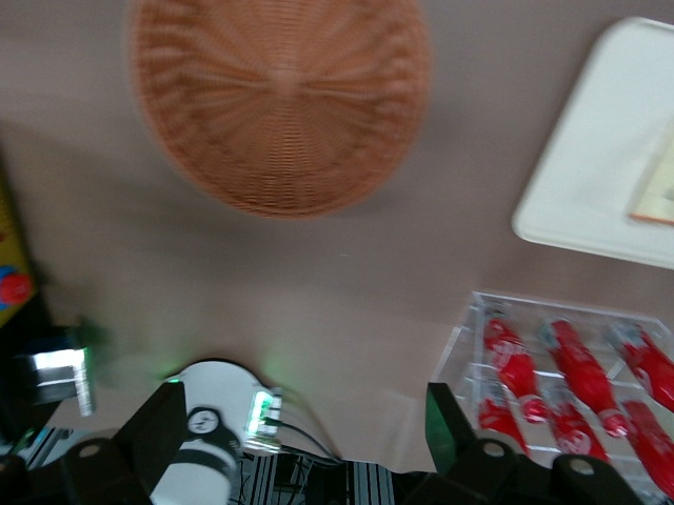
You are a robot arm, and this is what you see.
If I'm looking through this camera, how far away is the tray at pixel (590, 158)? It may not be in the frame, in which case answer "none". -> 49.5 cm.
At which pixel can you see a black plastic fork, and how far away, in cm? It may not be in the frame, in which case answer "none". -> none
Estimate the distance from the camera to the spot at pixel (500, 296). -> 61.6 cm.
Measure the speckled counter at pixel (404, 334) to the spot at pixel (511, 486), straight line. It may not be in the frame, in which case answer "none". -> none
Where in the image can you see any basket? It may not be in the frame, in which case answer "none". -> (279, 100)
